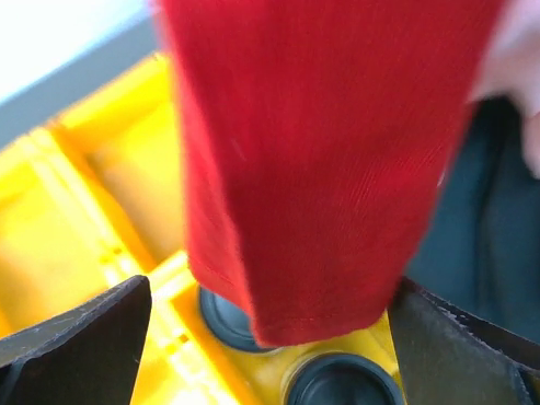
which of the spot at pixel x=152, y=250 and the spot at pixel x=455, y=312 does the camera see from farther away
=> the spot at pixel x=152, y=250
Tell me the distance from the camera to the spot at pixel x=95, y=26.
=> 45.0 centimetres
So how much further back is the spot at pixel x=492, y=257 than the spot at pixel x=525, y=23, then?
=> 11.9 centimetres
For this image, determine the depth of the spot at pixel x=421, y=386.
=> 11.0 centimetres
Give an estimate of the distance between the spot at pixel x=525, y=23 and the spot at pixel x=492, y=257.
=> 15.4 centimetres
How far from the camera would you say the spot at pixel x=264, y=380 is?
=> 30.7 centimetres
